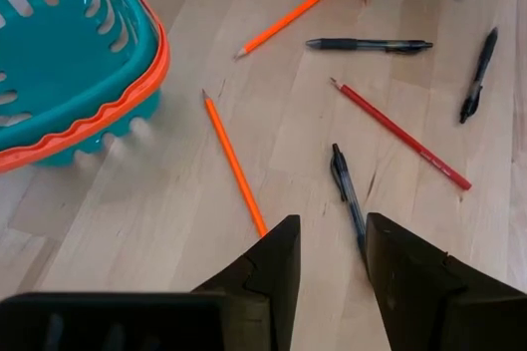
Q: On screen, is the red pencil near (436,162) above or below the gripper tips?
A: above
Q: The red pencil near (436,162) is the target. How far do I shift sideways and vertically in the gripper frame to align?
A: right: 12.6 cm and down: 4.0 cm
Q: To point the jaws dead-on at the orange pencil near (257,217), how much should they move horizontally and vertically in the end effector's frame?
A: left: 4.5 cm and down: 7.5 cm
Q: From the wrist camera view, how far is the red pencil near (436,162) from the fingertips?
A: 24.2 cm
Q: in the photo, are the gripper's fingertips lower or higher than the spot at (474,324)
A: higher
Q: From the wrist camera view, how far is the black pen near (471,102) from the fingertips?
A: 30.1 cm
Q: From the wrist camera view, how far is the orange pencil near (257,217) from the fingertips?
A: 17.7 cm
